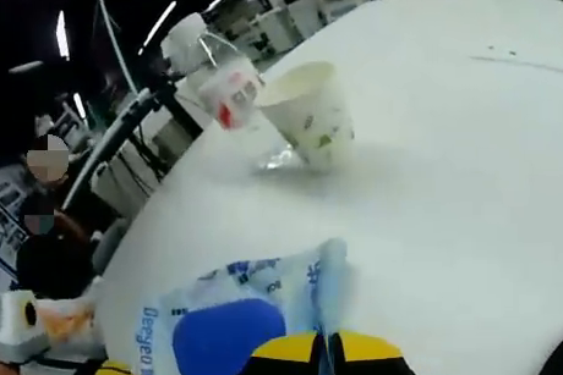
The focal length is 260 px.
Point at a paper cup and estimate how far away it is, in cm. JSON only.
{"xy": [304, 105], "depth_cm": 17.0}
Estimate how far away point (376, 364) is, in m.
0.077
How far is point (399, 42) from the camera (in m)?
0.360
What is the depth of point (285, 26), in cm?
304.5
